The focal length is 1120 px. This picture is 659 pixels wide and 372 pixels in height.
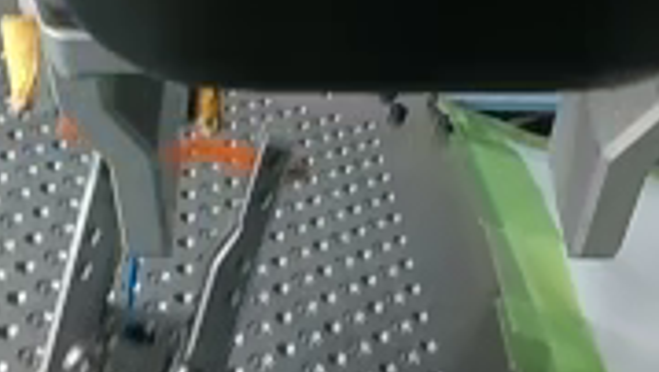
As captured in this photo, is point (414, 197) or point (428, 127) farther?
point (428, 127)

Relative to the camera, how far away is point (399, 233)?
20.59 inches

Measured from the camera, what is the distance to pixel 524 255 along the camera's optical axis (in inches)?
21.26

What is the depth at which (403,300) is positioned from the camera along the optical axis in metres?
0.473

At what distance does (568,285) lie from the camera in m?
0.527

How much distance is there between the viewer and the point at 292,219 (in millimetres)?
505

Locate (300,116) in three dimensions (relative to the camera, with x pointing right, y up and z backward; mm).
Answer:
(-16, 38, -604)

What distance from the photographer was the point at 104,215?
0.181 m

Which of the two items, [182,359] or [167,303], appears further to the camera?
[167,303]

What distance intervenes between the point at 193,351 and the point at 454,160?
1.427ft

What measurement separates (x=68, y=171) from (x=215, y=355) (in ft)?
0.996

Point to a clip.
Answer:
(141, 314)

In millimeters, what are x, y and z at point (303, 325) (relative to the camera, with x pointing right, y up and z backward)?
(-10, -54, -434)

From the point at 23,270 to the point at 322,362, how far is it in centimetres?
11.7

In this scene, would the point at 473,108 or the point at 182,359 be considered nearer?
the point at 182,359

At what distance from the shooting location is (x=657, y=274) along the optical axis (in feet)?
1.873

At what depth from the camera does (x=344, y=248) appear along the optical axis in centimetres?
49.4
